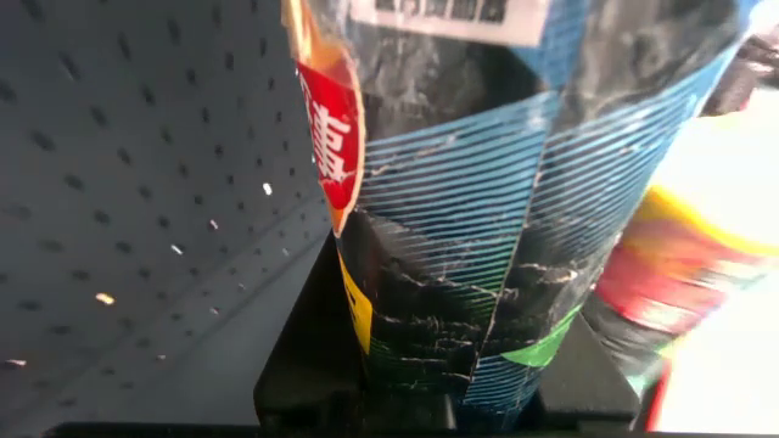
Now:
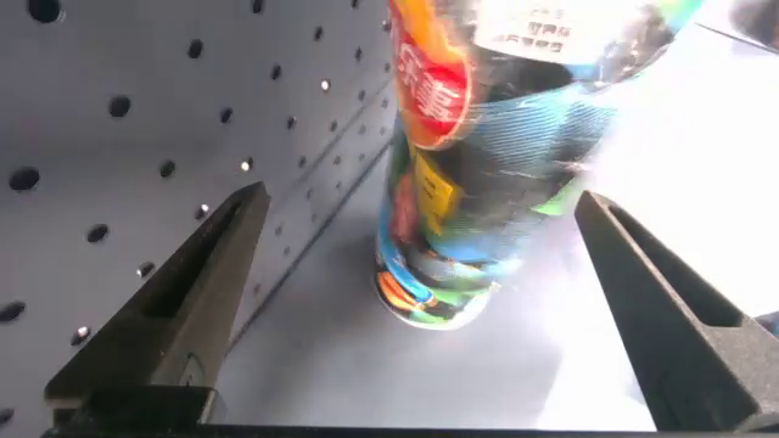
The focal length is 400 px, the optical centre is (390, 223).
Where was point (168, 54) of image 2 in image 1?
[206, 152]
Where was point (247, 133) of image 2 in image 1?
[240, 191]
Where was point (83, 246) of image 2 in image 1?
[155, 227]
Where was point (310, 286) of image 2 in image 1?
[274, 295]
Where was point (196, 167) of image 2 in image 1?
[211, 203]
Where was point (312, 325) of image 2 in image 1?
[269, 318]
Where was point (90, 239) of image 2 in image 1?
[158, 225]
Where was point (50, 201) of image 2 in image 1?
[149, 204]
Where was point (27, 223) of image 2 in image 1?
[139, 211]
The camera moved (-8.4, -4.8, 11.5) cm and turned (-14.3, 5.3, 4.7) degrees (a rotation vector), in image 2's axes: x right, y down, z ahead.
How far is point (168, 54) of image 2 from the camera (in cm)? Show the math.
Same point in image 1: (206, 152)
Lens distortion: small
With the camera's turn undone = (206, 152) rotated by (14.3, -5.3, -4.7) degrees = (132, 55)
Shift in x = 132 - 168 = -36 px
Pixels from centre = 132 - 390 = -258 px
Depth = (focal length * move right - pixels from centre * move ahead) / shift = (400 * (-8.4) - (-258) * 11.5) / (-36) = (-3360 - (-2967)) / (-36) = -393 / (-36) = 10.9 cm
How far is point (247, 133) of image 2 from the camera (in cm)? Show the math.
Same point in image 1: (240, 191)
Lens distortion: small
With the camera's turn undone = (240, 191) rotated by (14.3, -5.3, -4.7) degrees = (180, 98)
Shift in x = 180 - 247 = -67 px
Pixels from centre = 180 - 390 = -210 px
Depth = (focal length * move right - pixels from centre * move ahead) / shift = (400 * (-8.4) - (-210) * 11.5) / (-67) = (-3360 - (-2415)) / (-67) = -945 / (-67) = 14.1 cm
